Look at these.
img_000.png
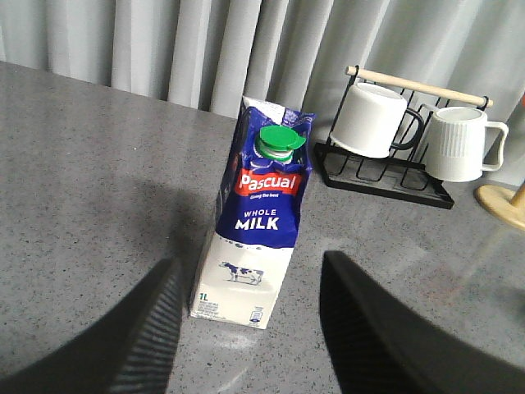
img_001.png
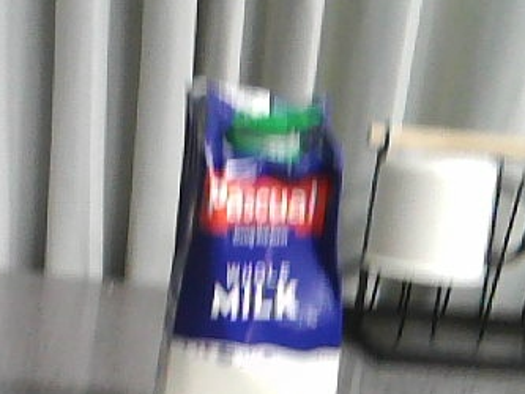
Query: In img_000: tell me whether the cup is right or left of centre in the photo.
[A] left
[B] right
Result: [B] right
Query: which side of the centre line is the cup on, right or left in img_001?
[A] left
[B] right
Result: [B] right
